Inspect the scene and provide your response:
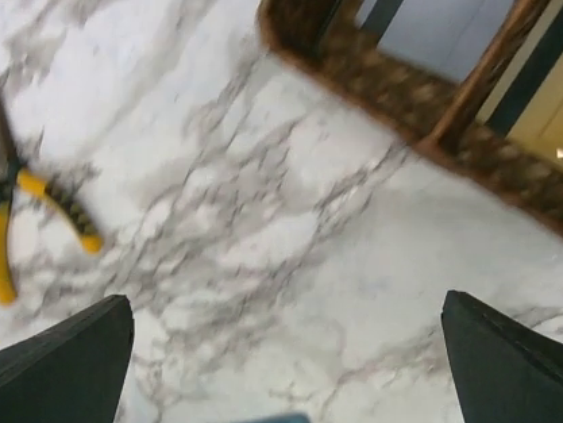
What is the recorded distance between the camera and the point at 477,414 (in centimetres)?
11.6

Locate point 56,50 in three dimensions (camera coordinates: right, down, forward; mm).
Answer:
(-159, -113, 385)

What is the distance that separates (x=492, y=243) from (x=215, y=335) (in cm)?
18.7

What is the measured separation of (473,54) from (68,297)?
12.78 inches

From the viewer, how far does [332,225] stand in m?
0.317

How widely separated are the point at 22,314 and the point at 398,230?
1.002 feet

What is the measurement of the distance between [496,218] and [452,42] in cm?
9.5

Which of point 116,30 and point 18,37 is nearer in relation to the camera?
point 116,30

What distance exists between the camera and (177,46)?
34.7 centimetres

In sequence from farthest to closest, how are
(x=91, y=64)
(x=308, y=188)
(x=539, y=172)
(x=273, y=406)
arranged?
(x=91, y=64) → (x=273, y=406) → (x=308, y=188) → (x=539, y=172)

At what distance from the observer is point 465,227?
288 millimetres

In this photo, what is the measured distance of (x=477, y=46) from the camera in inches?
10.49

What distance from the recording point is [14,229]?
0.416 metres

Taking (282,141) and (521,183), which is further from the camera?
(282,141)

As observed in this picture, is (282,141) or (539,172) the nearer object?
(539,172)

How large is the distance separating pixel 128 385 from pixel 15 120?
0.214 m

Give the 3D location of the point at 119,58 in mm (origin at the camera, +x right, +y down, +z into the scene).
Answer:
(-108, -102, 365)

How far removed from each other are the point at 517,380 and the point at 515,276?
8.10 inches

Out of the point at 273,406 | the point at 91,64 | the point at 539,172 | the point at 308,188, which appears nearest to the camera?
the point at 539,172

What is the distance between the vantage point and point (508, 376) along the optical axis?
0.097 meters

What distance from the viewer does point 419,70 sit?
286mm

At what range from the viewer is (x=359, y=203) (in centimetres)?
31.0

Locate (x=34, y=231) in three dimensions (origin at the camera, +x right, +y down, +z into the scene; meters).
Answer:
(-0.187, 0.016, 0.409)
